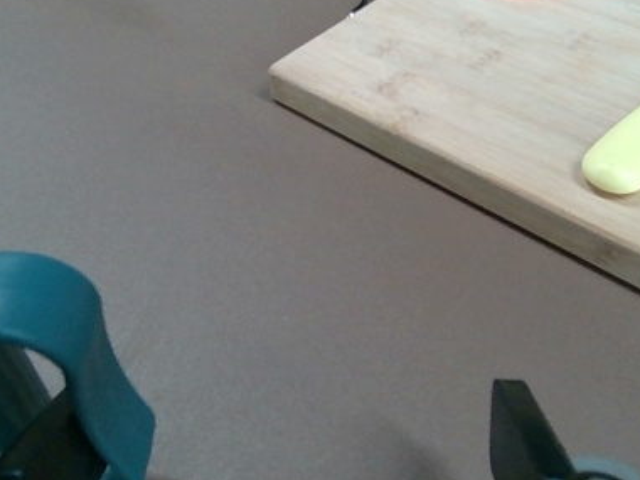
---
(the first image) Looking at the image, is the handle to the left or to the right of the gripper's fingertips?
right
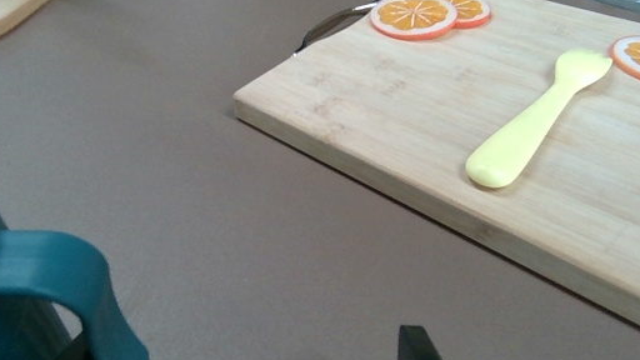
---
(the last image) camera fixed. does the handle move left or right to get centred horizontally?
left
